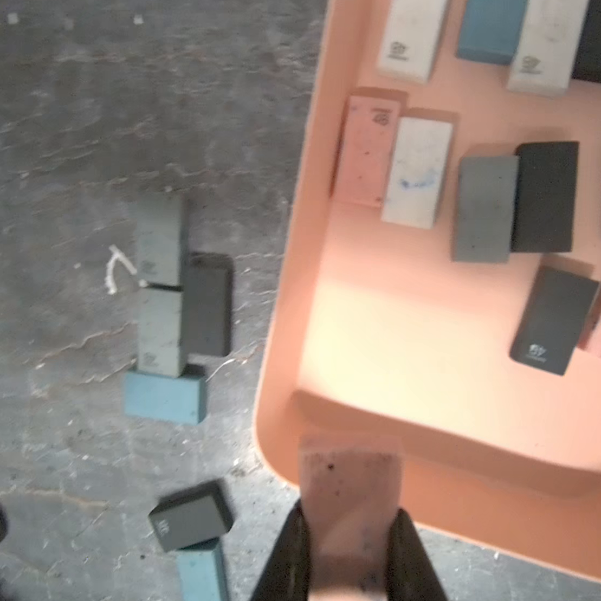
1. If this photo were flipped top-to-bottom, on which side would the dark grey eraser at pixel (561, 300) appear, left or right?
right
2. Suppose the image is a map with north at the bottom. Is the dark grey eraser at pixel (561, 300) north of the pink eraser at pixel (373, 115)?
yes
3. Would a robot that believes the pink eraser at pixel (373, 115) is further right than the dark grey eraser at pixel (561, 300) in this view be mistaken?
yes
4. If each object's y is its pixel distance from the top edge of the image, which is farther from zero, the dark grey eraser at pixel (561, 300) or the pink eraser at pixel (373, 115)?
the dark grey eraser
